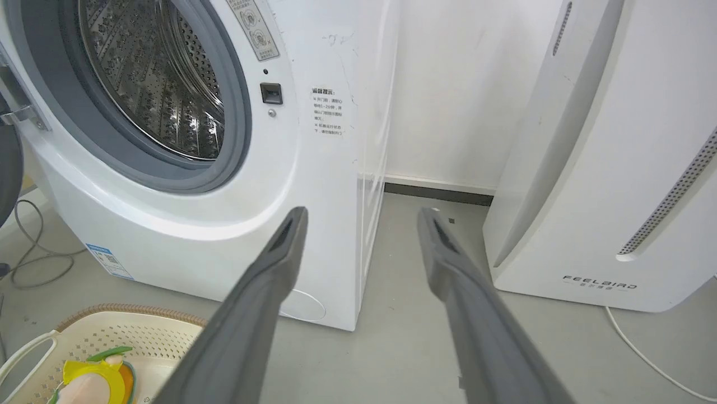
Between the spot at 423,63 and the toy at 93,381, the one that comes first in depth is the toy at 93,381.
